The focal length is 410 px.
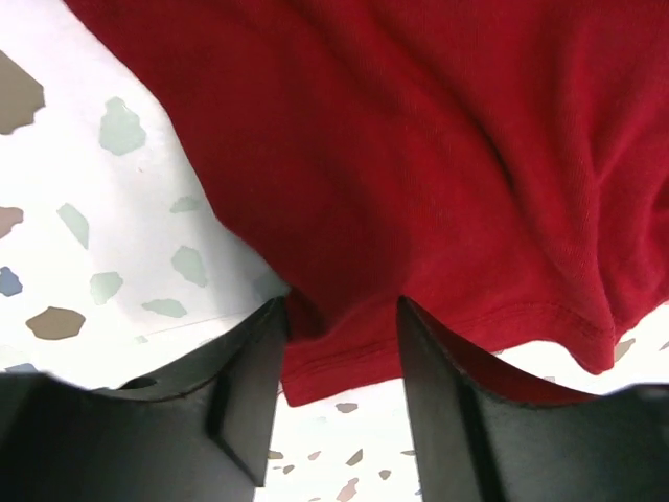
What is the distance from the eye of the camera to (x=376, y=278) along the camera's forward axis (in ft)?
0.447

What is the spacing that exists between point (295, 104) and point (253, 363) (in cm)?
6.7

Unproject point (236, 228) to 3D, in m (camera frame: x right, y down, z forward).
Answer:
(-0.032, -0.009, 0.126)

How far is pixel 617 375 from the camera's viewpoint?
218mm

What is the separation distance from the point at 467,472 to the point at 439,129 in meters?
0.086

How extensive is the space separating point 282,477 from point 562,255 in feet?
0.613

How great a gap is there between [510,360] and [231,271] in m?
0.137

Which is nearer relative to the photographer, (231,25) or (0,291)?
(231,25)

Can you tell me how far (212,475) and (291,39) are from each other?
9.5cm

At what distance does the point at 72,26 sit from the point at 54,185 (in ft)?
0.139

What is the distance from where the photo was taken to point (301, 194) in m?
0.122

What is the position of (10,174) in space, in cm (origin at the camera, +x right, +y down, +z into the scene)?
(-8.8, -2.2, 10.8)

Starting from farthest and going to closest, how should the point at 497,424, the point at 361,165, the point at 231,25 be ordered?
1. the point at 361,165
2. the point at 231,25
3. the point at 497,424

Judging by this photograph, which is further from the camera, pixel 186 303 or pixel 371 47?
pixel 186 303

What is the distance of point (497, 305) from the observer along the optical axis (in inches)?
6.39

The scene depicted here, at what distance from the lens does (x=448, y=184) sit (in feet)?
0.408

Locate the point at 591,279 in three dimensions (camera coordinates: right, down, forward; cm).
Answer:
(8.4, 0.7, 13.7)

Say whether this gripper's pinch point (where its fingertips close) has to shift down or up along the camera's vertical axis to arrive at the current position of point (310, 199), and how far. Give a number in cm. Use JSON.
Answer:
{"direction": "up", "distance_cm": 3.5}

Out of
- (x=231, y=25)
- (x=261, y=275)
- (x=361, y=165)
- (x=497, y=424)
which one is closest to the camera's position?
(x=497, y=424)

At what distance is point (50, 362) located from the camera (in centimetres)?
15.0

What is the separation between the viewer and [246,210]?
0.123m

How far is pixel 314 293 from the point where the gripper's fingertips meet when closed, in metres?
0.014

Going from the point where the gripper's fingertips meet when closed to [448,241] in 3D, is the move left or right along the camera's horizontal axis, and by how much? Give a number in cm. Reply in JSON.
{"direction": "right", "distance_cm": 3.5}

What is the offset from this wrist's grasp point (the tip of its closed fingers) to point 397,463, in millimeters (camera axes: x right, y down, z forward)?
(33, 103, 89)

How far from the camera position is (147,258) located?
0.427 ft

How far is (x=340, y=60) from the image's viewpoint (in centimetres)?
10.2
